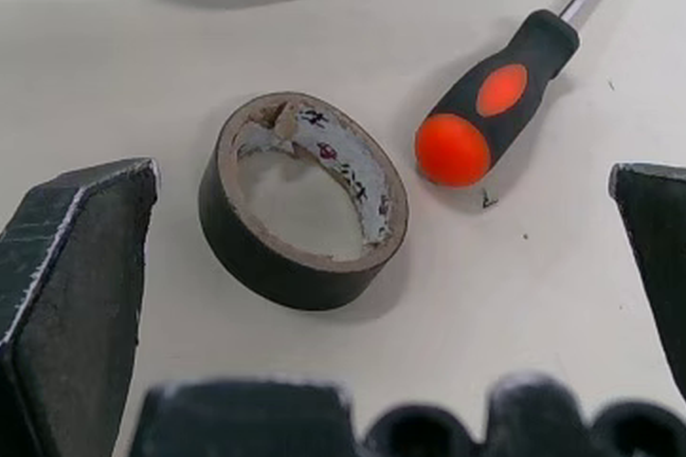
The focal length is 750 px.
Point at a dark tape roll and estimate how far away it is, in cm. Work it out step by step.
Position in the image: (306, 200)
Endpoints: (221, 137), (378, 271)
Apparent span = sqrt((378 - 221)**2 + (271 - 137)**2) = 206 px
True span ~ 5.1 cm
Distance = focal length * true span / apparent span = 750 * 5.1 / 206 = 18.6 cm
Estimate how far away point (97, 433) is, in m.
0.073
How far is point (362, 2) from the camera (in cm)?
26.0
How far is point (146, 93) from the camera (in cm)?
20.2
